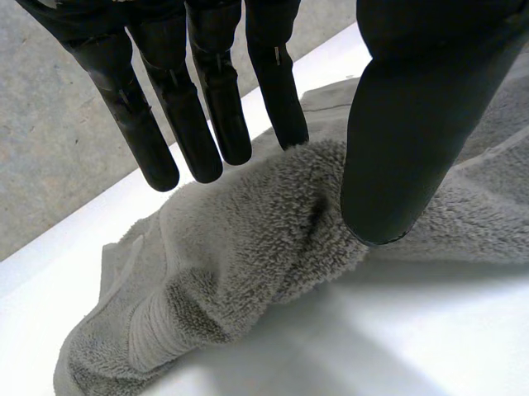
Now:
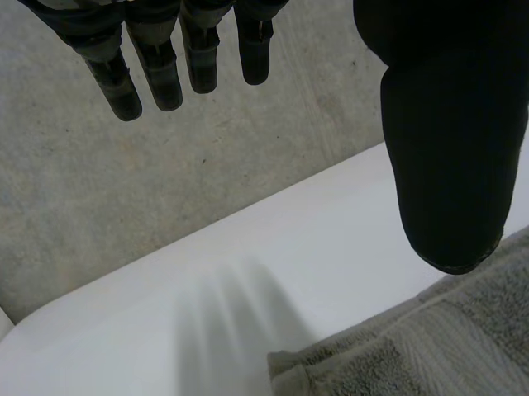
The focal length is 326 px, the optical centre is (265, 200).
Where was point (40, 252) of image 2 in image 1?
out of view
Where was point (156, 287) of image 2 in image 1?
[54, 258]
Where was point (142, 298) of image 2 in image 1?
[43, 269]
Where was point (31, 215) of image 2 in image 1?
out of view
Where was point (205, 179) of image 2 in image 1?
[82, 157]
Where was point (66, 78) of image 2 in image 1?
out of view
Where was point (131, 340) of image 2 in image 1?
[39, 300]
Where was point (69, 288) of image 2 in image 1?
out of view
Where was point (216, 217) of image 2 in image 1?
[101, 188]
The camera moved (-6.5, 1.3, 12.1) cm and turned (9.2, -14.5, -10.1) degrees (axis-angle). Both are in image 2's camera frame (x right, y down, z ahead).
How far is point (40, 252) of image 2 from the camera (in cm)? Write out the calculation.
In image 1: out of view, so can't triangulate
Estimated depth ≈ 48.3 cm
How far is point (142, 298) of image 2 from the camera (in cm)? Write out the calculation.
In image 1: (43, 269)
Lens distortion: small
Without the rotation = (43, 269) rotated by (-9.2, 14.5, 10.1) degrees = (131, 283)
Shift in y = 283 − 298 = -15 px
Pixels from centre = 283 − 200 = 83 px
Depth = (focal length × move down − pixels from centre × move ahead) / shift = (326 × 1.3 − 83 × 12.1) / (-15) = (423.8 − 1004.3) / (-15) = -580.5 / (-15) = 38.7 cm
